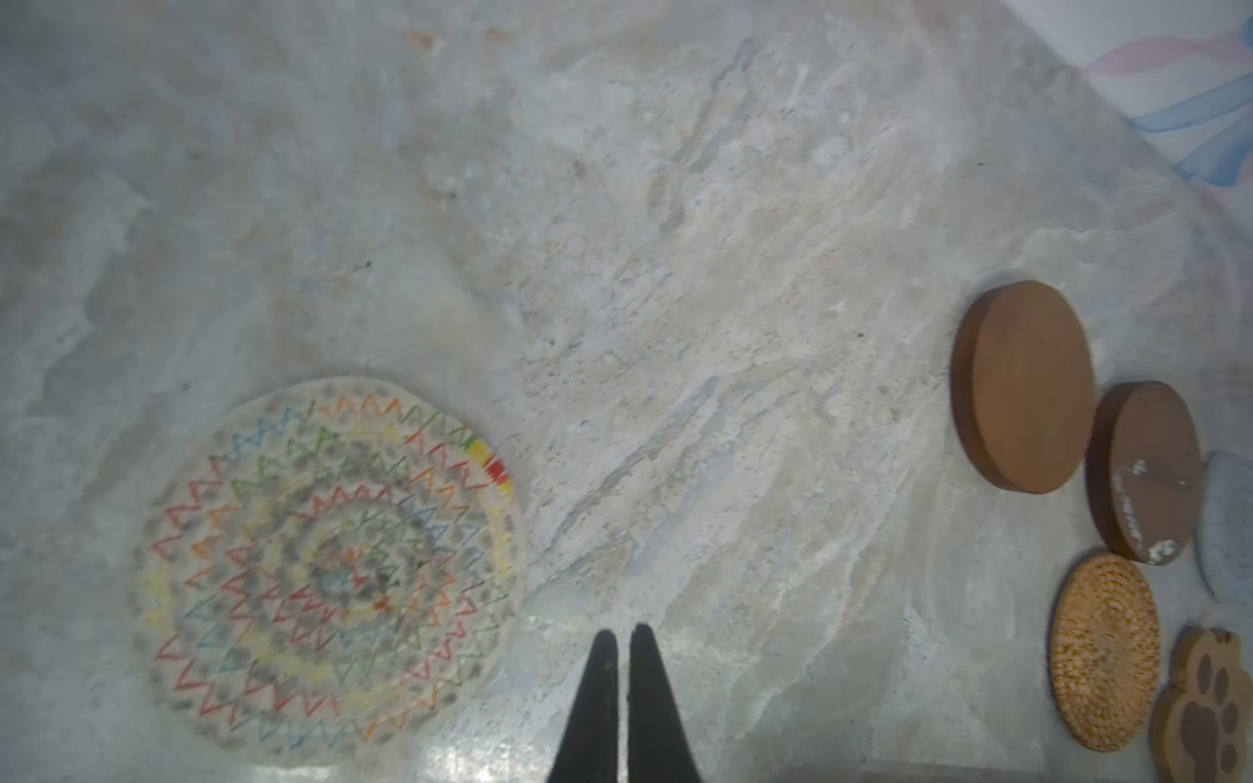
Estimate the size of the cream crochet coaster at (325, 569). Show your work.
Real size ≈ 10.6 cm
Opposite edges: (270, 393), (382, 744)
Size in pixels = √((382 − 270)² + (744 − 393)²) = 368 px
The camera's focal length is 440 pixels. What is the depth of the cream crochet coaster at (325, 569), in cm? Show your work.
Distance = focal length × real size ÷ size in pixels = 440 × 10.6 ÷ 368 = 12.7 cm
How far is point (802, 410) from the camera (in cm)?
19.8
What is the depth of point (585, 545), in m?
0.16
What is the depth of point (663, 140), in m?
0.18
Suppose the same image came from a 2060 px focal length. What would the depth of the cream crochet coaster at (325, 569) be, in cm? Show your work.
Distance = focal length × real size ÷ size in pixels = 2060 × 10.6 ÷ 368 = 59.3 cm
